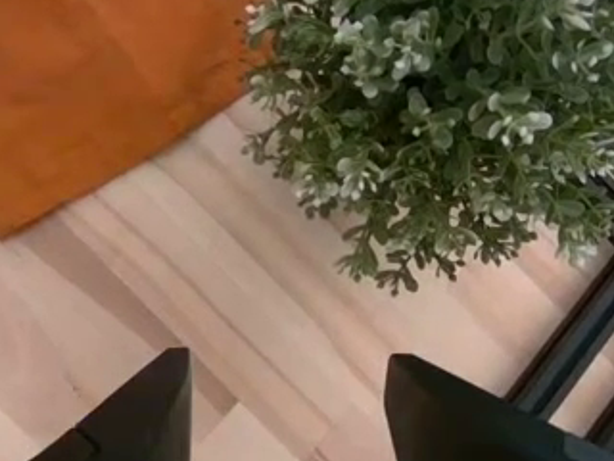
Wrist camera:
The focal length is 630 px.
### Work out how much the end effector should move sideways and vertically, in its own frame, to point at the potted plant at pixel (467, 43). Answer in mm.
Right 76 mm, up 54 mm.

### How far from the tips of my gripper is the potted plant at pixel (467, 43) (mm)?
About 168 mm.

